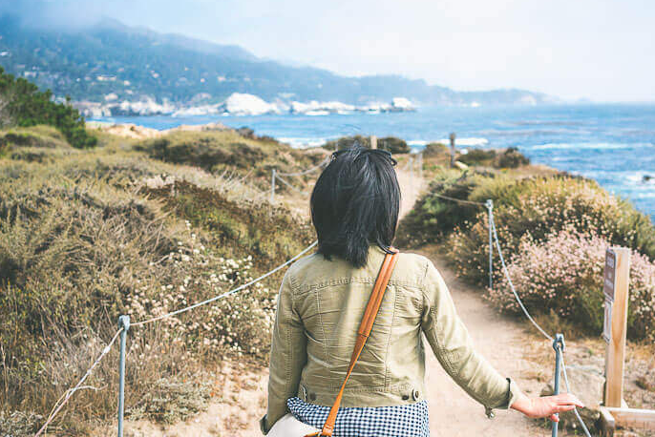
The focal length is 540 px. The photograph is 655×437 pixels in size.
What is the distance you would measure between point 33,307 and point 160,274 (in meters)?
1.24

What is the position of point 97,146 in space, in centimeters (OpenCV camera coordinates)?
(-1025, -323, 2504)

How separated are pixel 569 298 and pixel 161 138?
15.1 m

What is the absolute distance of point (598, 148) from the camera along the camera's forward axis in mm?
59271

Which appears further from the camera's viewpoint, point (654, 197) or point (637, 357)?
point (654, 197)

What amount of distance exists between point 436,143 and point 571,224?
2983 cm

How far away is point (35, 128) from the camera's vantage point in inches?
826

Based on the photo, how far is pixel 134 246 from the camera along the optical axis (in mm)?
5968

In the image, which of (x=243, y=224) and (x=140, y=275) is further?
(x=243, y=224)

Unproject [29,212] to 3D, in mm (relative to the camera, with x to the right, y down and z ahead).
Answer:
(-3277, -67, 6203)

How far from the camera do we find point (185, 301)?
216 inches

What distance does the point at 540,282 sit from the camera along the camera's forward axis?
703cm

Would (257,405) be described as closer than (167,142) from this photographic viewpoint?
Yes

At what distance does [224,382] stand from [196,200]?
3.36m

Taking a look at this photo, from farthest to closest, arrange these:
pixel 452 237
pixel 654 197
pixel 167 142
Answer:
1. pixel 654 197
2. pixel 167 142
3. pixel 452 237

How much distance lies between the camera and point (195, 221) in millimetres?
7434

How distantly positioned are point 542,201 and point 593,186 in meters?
1.73

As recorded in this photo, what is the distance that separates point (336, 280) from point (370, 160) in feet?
1.30

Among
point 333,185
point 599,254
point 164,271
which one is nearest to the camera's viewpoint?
point 333,185

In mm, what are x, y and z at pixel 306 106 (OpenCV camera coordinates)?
(-2364, -12796, 62235)

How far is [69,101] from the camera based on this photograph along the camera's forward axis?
27.9 meters

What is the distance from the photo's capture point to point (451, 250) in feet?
33.6

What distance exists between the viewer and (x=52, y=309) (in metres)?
4.94
